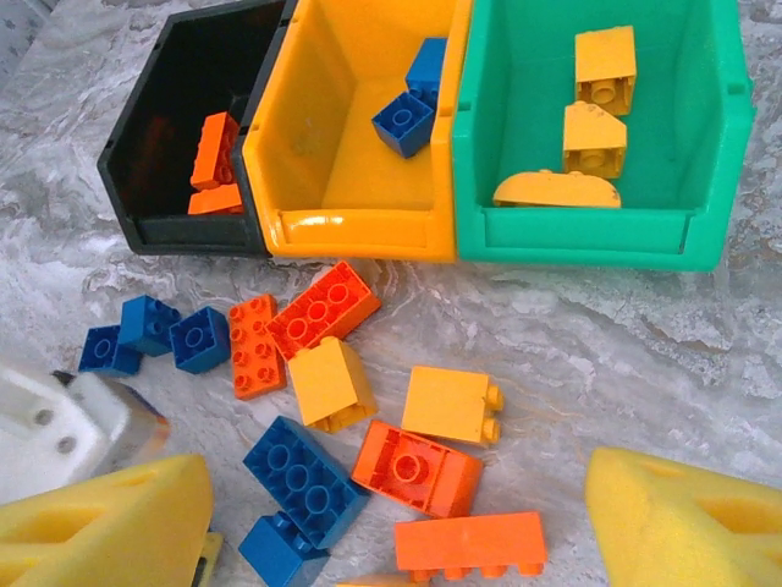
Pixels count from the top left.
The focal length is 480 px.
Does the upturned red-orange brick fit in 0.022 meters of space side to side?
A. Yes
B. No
B
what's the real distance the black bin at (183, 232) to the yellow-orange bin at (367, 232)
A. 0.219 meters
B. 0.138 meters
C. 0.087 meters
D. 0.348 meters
B
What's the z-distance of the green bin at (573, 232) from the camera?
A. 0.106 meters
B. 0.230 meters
B
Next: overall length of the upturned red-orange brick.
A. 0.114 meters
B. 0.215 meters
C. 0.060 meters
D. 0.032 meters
C
